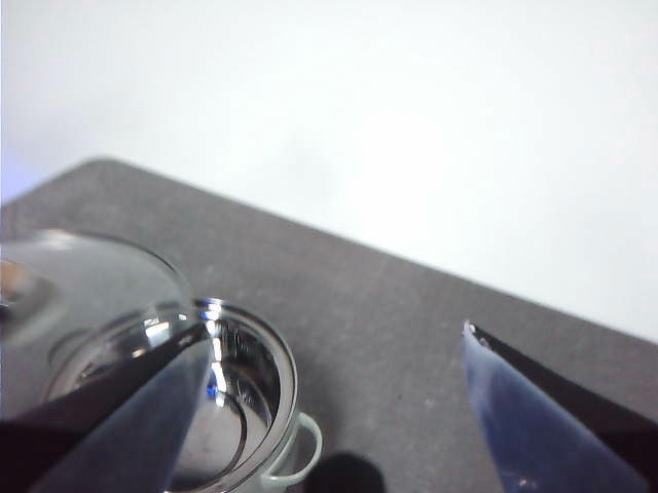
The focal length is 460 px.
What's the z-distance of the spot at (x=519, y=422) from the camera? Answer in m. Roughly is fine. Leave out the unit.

0.10

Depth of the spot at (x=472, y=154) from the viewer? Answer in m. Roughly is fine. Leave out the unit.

0.70

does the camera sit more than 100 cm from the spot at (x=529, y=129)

no

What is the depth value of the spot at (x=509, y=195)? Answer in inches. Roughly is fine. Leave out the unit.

28

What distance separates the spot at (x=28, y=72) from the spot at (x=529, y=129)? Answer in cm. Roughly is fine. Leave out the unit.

99

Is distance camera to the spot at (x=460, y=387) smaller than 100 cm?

yes

